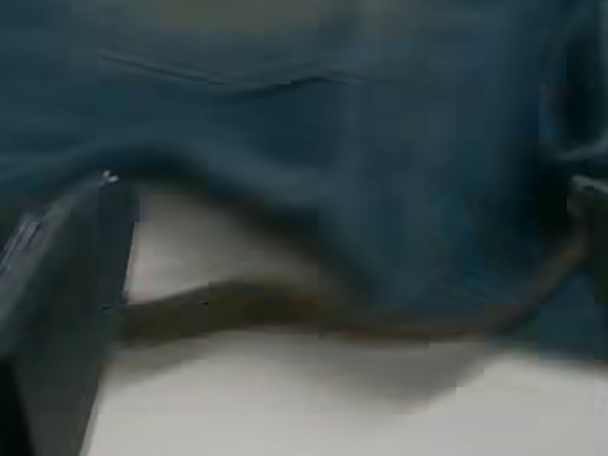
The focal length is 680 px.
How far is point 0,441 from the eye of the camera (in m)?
0.065

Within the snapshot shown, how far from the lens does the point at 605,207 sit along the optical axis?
0.307 ft

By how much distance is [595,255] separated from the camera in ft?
0.324

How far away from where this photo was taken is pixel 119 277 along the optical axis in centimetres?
10.0

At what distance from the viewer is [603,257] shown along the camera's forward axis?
0.313ft
